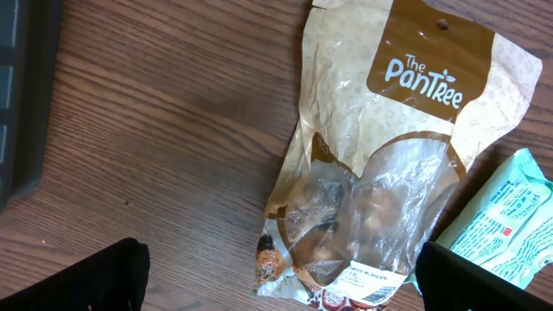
### What left-right and up-down translation of the end effector aligns it with the Pantree snack bag at pixel x=419, y=81, leaving depth alone? No need to be exact. Use a full sentence.
The alignment correction needed for the Pantree snack bag at pixel x=419, y=81 in the gripper's frame is 81 mm to the right and 41 mm up.

### Whether the teal packet is to the gripper's right.
Yes.

### The teal packet: how far in front of the fingers, along the direction the hand points? No need to be exact. Use a full sentence.
The approach depth from the fingertips to the teal packet is about 74 mm.

